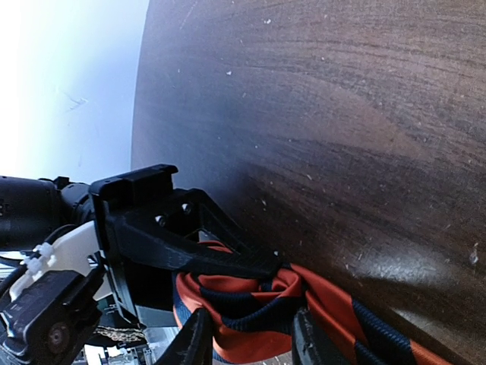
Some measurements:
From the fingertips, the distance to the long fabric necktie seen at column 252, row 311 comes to 0.2 in.
